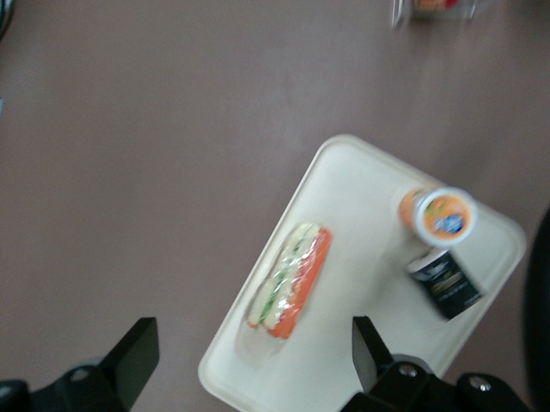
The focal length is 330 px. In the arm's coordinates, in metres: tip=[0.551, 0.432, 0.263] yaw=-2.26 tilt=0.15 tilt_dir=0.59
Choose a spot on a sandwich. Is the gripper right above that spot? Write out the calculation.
Sandwich: at (290, 278)
Spot straight below the gripper: (300, 233)
Gap right in the image: about -0.008 m
Gap up in the image: about -0.041 m
Image right, in the arm's axes = (cos(yaw), sin(yaw)) = (cos(-2.26), sin(-2.26)) = (-0.636, -0.772)
Image up, in the arm's axes = (-sin(yaw), cos(yaw)) = (0.772, -0.636)
Move = gap right * image right + gap up * image up = -0.008 * (-0.636, -0.772) + (-0.041) * (0.772, -0.636) = (-0.027, 0.032) m
New position = tip + move = (0.551, 0.432) + (-0.027, 0.032) = (0.524, 0.464) m
Distance to move = sqrt((-0.027)^2 + 0.032^2) = 0.042 m
Lined up (within 0.02 m)? 0.042 >= 0.02, so no
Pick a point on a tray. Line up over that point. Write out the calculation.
Tray: at (361, 257)
Spot straight below the gripper: (300, 233)
Gap right in the image: about 0.072 m
Gap up in the image: about -0.033 m
Image right, in the arm's axes = (cos(yaw), sin(yaw)) = (cos(-2.26), sin(-2.26)) = (-0.636, -0.772)
Image up, in the arm's axes = (-sin(yaw), cos(yaw)) = (0.772, -0.636)
Move = gap right * image right + gap up * image up = 0.072 * (-0.636, -0.772) + (-0.033) * (0.772, -0.636) = (-0.071, -0.035) m
New position = tip + move = (0.551, 0.432) + (-0.071, -0.035) = (0.480, 0.397) m
Distance to move = sqrt((-0.071)^2 + (-0.035)^2) = 0.079 m
Lined up already (within 0.02 m)? 0.079 >= 0.02, so no
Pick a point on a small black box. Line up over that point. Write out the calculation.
Small black box: at (443, 283)
Spot straight below the gripper: (300, 233)
Gap right in the image: about 0.158 m
Gap up in the image: about -0.054 m
Image right, in the arm's axes = (cos(yaw), sin(yaw)) = (cos(-2.26), sin(-2.26)) = (-0.636, -0.772)
Image up, in the arm's axes = (-sin(yaw), cos(yaw)) = (0.772, -0.636)
Move = gap right * image right + gap up * image up = 0.158 * (-0.636, -0.772) + (-0.054) * (0.772, -0.636) = (-0.142, -0.088) m
New position = tip + move = (0.551, 0.432) + (-0.142, -0.088) = (0.409, 0.344) m
Distance to move = sqrt((-0.142)^2 + (-0.088)^2) = 0.167 m
Lined up already (within 0.02 m)? 0.167 >= 0.02, so no
